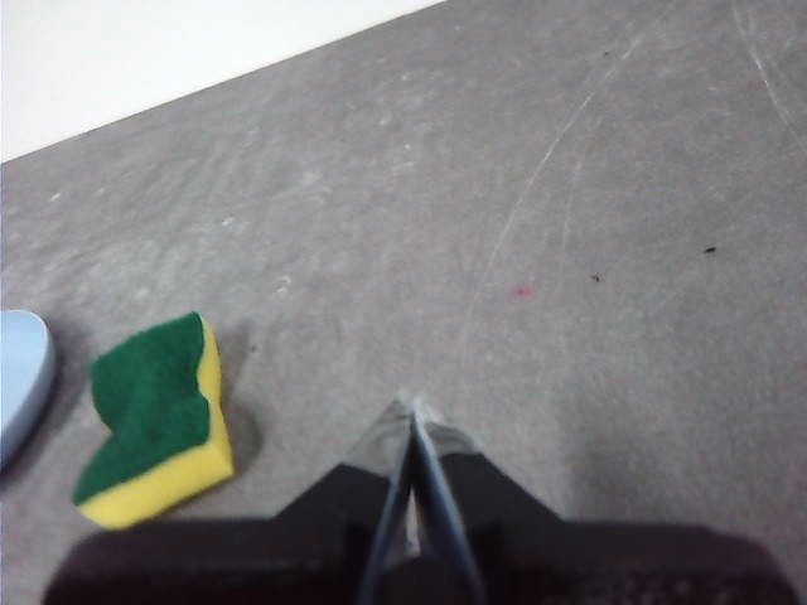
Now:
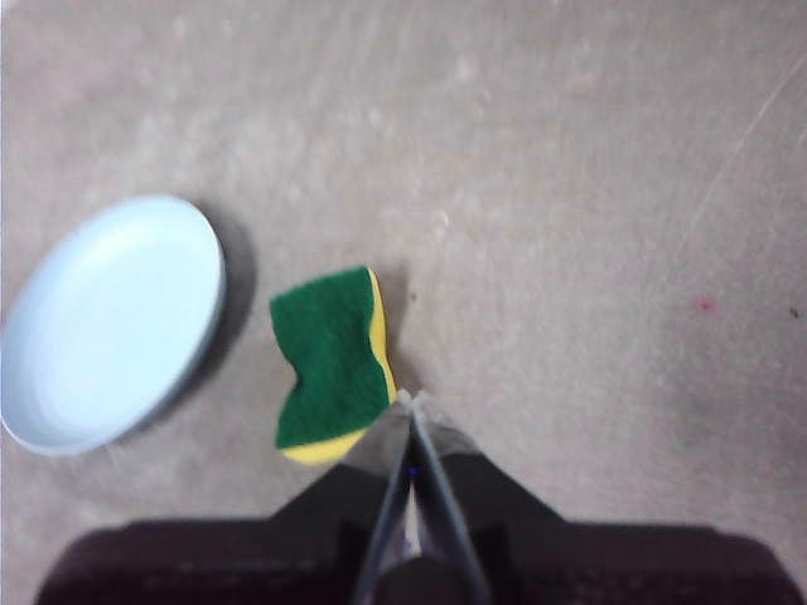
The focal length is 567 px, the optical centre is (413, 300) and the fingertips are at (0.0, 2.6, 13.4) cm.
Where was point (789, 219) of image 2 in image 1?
[579, 218]
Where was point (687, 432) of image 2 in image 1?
[520, 394]
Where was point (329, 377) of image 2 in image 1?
[143, 414]
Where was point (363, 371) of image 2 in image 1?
[183, 401]
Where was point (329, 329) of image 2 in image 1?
[150, 371]
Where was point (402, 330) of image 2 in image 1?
[240, 379]
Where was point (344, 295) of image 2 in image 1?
[171, 339]
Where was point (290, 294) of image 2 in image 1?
[112, 351]
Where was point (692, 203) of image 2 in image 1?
[500, 224]
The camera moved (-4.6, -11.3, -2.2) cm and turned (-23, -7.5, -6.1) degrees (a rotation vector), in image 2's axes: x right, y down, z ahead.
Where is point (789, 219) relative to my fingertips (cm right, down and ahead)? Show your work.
In image 1: (579, 218)
Lens distortion: small
With the camera's turn undone = (579, 218) rotated by (23, 7.5, 6.1) degrees = (721, -28)
Shift in y = -28 - 219 = -247 px
Pixels from centre = -28 - 300 = -328 px
Depth = (focal length · move down - pixels from centre · move ahead) / shift = (567 · (-11.3) - (-328) · (-2.2)) / (-247) = (-6407.1 - 721.6) / (-247) = -7128.7 / (-247) = 28.9 cm
Right of the camera ≈ 19.0 cm
Down from the camera ≈ -4.1 cm
From the fingertips = (right, down, depth) - fingertips = (19.0, -4.1, 28.9) - (0.0, 2.6, 13.4) = (19.0, -6.7, 15.5) cm
Would the fingertips close on that exact spot? no
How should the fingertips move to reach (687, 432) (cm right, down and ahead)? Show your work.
In image 1: (520, 394)
Lens distortion: small
With the camera's turn undone = (520, 394) rotated by (23, 7.5, 6.1) degrees = (603, 178)
Shift in y = 178 - 432 = -254 px
Pixels from centre = 178 - 300 = -122 px
Depth = (focal length · move down - pixels from centre · move ahead) / shift = (567 · (-11.3) - (-122) · (-2.2)) / (-254) = (-6407.1 - 268.4) / (-254) = -6675.5 / (-254) = 26.3 cm
Right of the camera = (x - centre x) · depth / focal length = (687 - 413) · 26.3 / 567 = 12.7 cm
Down from the camera = (y - centre y) · depth / focal length = (432 - 300) · 26.3 / 567 = 6.1 cm
From the fingertips = (right, down, depth) - fingertips = (12.7, 6.1, 26.3) - (0.0, 2.6, 13.4) = (12.7, 3.5, 12.9) cm
Would the fingertips close on that exact spot? no
